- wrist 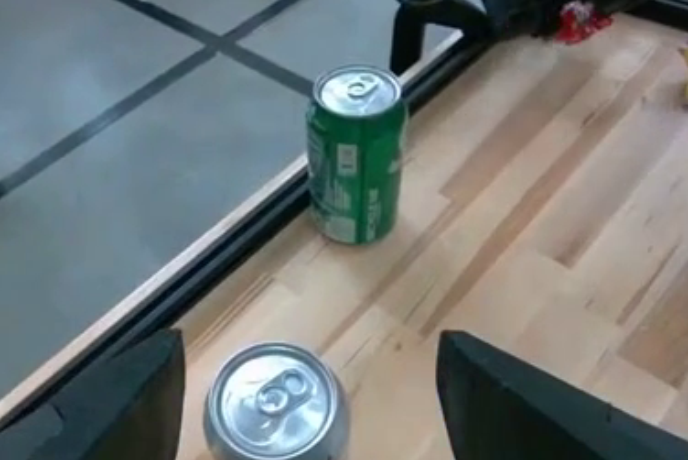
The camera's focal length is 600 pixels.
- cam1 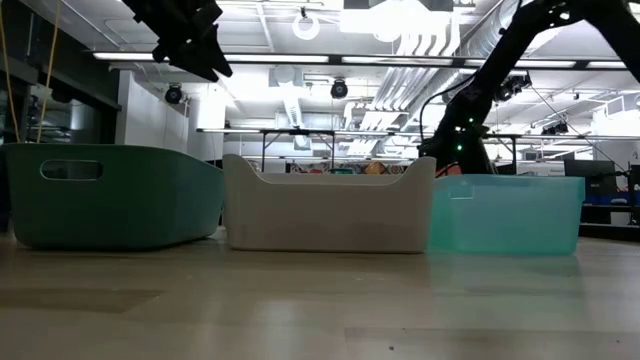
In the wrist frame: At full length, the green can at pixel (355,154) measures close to 5.0in.
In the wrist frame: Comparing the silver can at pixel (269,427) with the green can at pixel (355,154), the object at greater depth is the green can.
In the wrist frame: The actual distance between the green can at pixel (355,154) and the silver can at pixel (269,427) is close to 7.6in.
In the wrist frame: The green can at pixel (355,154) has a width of 2.4in.
